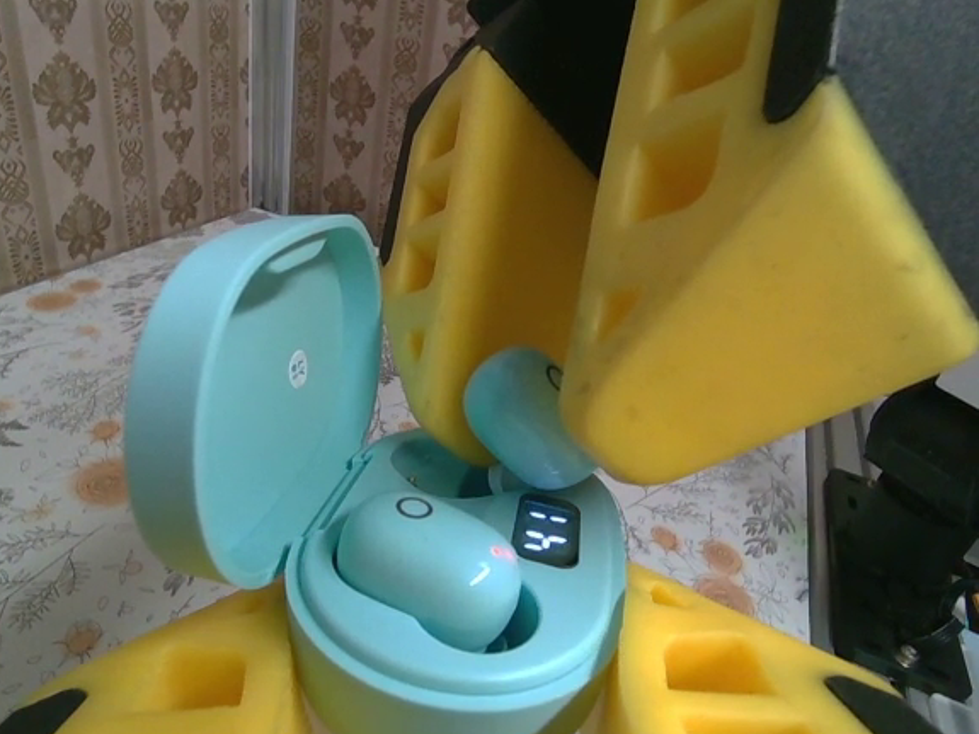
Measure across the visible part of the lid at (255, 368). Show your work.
Real span ≈ 3.8 cm
Opposite edges: (218, 580), (282, 217)
Apparent span = sqrt((282 - 218)^2 + (580 - 217)^2) = 369 px
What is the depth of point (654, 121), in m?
0.07
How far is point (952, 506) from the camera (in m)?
0.39
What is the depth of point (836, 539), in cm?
47.3
